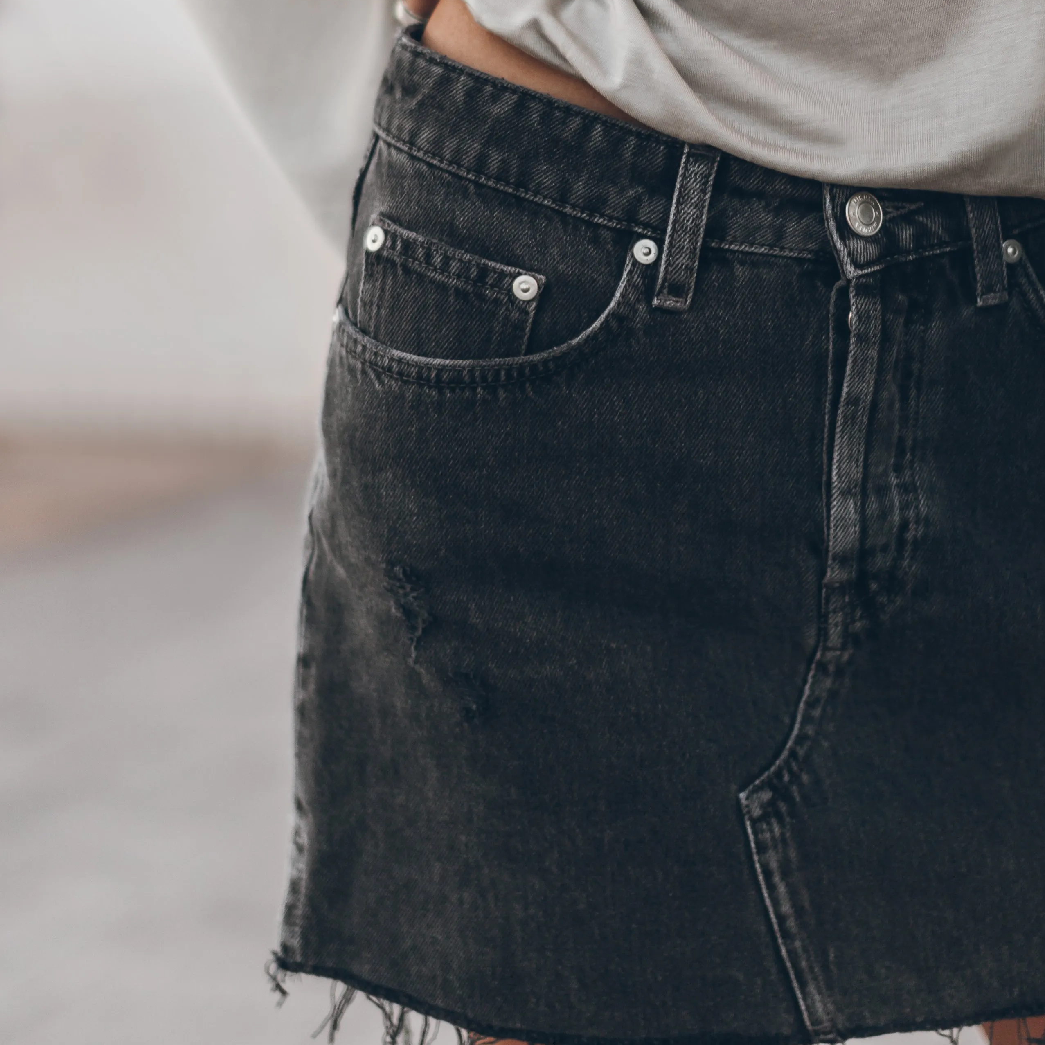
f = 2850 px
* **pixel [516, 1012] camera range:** 1011 millimetres
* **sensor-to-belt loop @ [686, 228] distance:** 969 millimetres
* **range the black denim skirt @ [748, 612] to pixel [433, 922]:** 167 millimetres
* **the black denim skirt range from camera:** 986 millimetres
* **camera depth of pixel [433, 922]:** 1029 millimetres
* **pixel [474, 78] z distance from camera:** 1000 millimetres
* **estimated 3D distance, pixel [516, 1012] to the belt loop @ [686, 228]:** 285 millimetres
